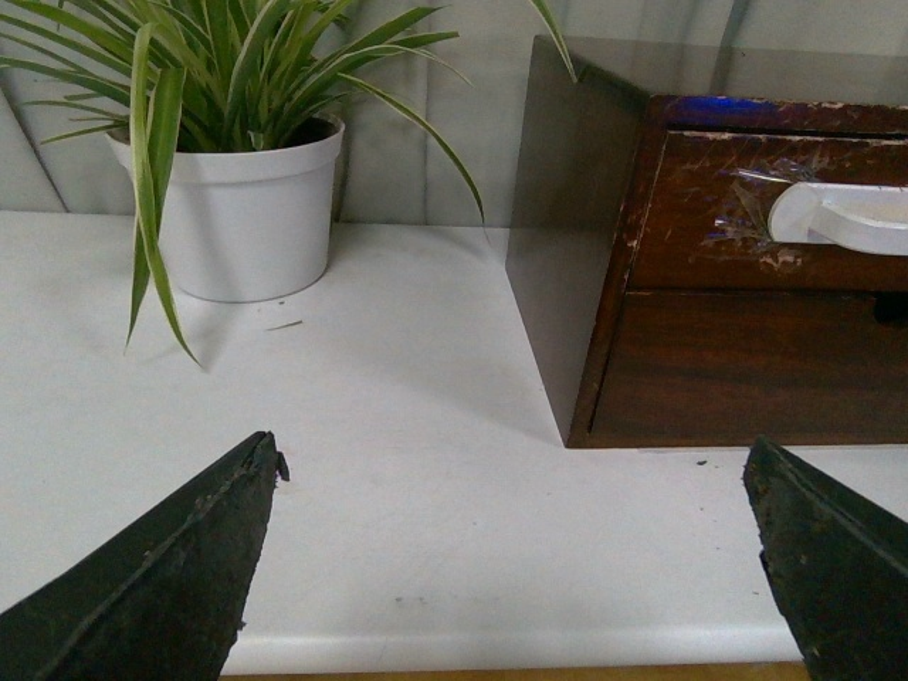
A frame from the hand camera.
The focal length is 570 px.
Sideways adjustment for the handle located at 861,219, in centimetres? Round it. Something like 17 cm to the right.
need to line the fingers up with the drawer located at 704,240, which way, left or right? From what I can see, right.
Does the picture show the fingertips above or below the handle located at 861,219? In the picture, the fingertips are below the handle located at 861,219.
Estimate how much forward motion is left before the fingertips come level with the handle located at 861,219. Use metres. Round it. Approx. 0.16 m.
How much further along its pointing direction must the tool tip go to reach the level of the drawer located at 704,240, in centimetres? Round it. 19 cm in the pointing direction.
